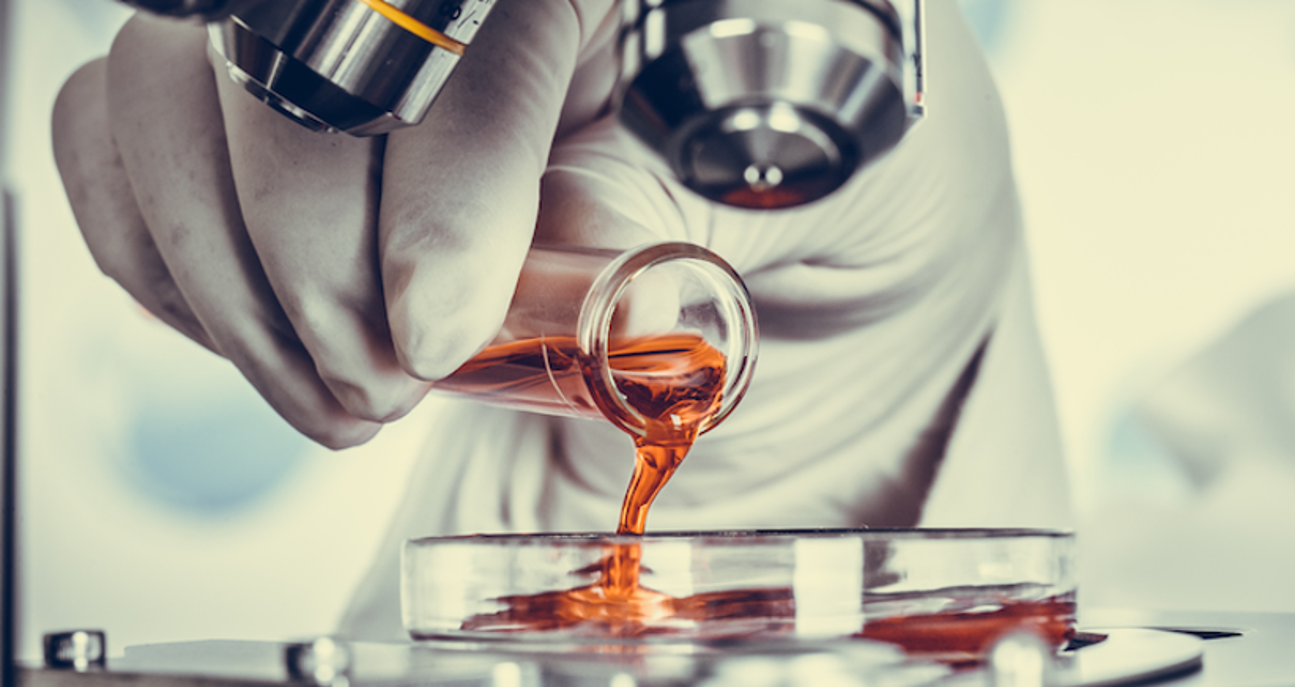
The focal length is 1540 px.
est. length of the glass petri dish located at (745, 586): 0.09 metres
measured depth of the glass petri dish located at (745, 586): 0.21 metres
